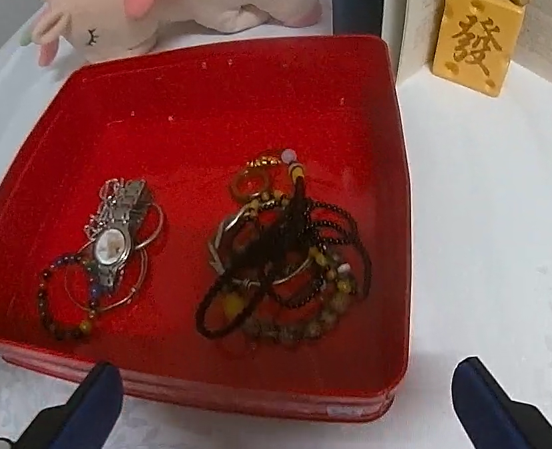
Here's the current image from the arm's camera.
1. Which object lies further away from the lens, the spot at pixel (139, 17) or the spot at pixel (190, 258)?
The spot at pixel (139, 17)
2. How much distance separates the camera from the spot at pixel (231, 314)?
0.221 meters
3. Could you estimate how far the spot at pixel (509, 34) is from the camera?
0.262 meters
